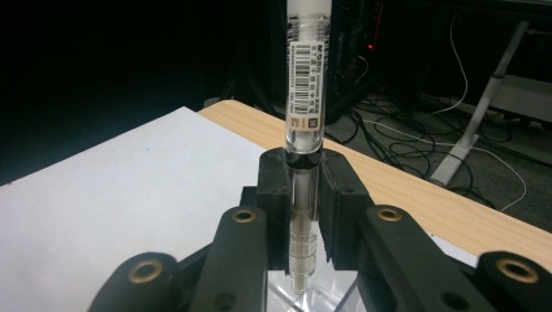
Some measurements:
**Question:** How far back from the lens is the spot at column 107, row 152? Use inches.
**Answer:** 14.9in or so.

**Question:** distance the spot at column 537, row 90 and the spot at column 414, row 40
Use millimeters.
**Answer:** 556mm or so.

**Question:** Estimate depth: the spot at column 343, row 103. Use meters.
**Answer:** Maybe 1.599m.

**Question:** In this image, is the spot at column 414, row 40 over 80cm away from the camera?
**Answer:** yes

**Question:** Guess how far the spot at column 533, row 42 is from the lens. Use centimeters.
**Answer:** It's 131.9cm away.

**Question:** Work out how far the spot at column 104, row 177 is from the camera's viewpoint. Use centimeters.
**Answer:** 33.9cm.

